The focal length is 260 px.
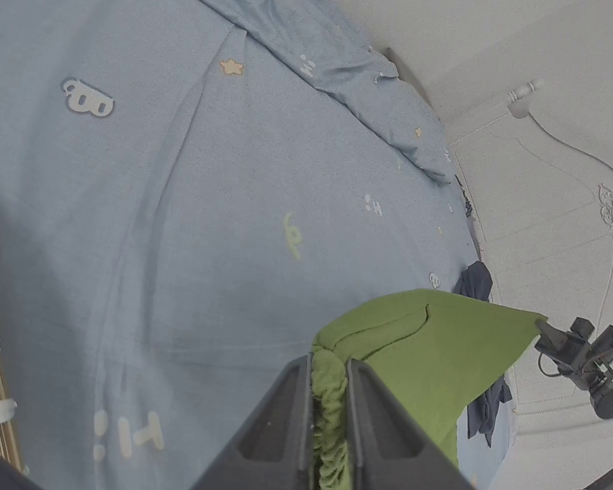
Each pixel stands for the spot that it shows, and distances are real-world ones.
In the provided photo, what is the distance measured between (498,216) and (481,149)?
0.346 meters

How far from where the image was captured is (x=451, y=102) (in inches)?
48.98

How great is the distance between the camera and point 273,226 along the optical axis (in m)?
0.269

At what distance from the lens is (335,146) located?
407 millimetres

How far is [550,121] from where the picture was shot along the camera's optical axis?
756 mm

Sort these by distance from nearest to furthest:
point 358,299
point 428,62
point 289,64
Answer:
point 358,299 < point 289,64 < point 428,62

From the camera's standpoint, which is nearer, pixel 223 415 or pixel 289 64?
pixel 223 415

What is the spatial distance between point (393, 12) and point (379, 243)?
1.401 m

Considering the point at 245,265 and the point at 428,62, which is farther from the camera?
the point at 428,62

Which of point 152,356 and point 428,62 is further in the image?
point 428,62

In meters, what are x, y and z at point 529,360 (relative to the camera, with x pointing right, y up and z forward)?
(0.760, -0.422, 0.680)

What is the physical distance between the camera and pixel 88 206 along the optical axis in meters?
0.155

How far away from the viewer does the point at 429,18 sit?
1.020 metres

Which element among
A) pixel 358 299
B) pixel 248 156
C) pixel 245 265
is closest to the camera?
pixel 245 265

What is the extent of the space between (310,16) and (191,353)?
0.581m

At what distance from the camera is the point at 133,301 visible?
0.162 m

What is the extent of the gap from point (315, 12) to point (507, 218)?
38.39 inches

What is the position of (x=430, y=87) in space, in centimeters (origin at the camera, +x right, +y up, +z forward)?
(78.8, 100.7, 139.0)

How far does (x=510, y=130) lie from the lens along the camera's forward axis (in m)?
0.896

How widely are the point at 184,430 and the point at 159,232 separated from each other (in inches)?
5.70

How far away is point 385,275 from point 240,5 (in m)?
0.493

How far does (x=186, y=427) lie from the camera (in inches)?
6.12

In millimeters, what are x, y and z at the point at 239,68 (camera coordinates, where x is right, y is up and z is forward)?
(-95, 234, 303)
